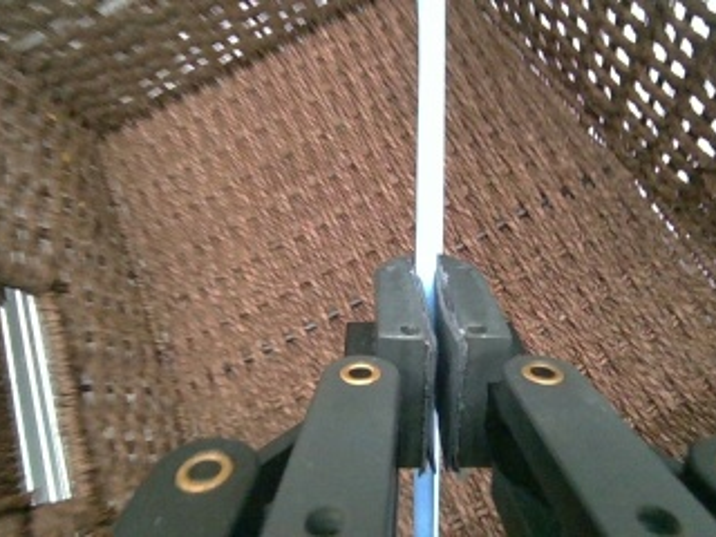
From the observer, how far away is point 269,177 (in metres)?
0.283

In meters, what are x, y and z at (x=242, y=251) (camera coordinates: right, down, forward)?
(-0.063, -0.009, 0.270)

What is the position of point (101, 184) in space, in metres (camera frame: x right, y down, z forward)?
(-0.152, -0.050, 0.292)

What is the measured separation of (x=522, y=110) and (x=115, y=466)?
0.258 meters

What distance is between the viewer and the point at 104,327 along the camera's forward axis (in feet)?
0.750

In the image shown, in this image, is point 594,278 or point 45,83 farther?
point 45,83

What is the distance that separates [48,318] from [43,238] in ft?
0.135

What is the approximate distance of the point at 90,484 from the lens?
0.593ft

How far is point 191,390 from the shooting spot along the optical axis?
0.250m

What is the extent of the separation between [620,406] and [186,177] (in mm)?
260

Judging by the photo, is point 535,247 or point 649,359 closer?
point 649,359

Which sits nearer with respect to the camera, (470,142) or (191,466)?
(191,466)

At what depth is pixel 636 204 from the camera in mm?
232

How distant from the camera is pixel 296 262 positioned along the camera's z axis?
261mm

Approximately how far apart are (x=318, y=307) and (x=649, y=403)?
15.7 centimetres

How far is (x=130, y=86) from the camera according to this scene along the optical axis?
298 mm

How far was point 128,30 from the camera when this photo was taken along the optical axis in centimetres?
27.2
